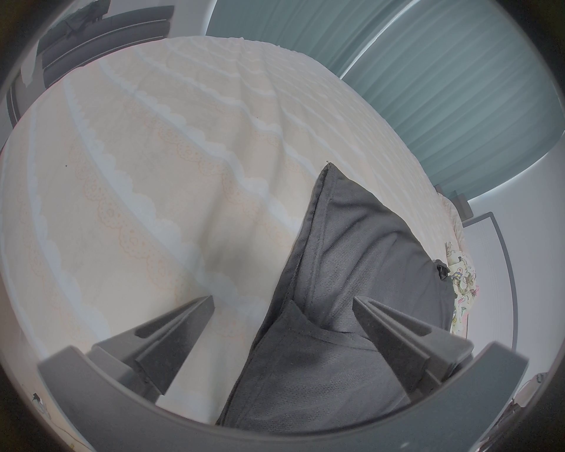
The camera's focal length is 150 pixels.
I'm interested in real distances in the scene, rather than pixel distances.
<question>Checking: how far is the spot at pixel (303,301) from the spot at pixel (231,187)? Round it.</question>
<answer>approximately 11 centimeters</answer>
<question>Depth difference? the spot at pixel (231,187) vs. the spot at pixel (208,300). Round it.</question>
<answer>approximately 4 centimeters</answer>
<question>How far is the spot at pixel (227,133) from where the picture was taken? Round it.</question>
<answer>approximately 14 centimeters</answer>
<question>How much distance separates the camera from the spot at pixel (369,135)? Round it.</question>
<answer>approximately 37 centimeters</answer>
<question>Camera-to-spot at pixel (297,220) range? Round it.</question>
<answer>approximately 14 centimeters</answer>
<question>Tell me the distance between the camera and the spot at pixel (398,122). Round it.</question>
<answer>approximately 97 centimeters</answer>
